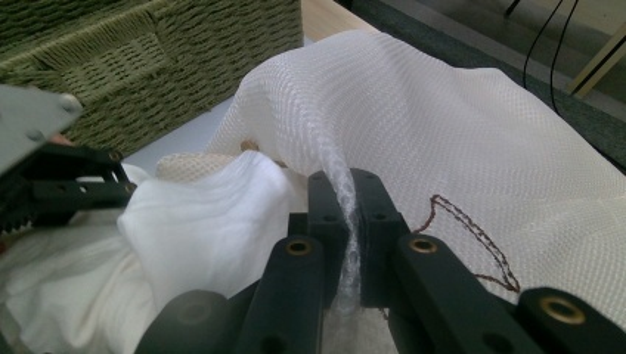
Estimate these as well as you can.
[INFO] d(the spot at pixel (22, 37), the green basket at (148, 67)): 0.271 m
[INFO] far object the spot at pixel (214, 114) vs the green basket at (148, 67): The spot at pixel (214, 114)
[INFO] straight-line distance the spot at pixel (37, 247) to the spot at pixel (622, 126): 1.614 m
[INFO] point-to-point distance the spot at pixel (214, 114)–the spot at pixel (205, 52): 0.067 m
[INFO] depth of the spot at pixel (622, 126): 1.152 m
[INFO] nearer the camera, the spot at pixel (22, 37) or the spot at pixel (544, 47): The spot at pixel (22, 37)
[INFO] camera depth of the spot at pixel (37, 247): 0.151 m
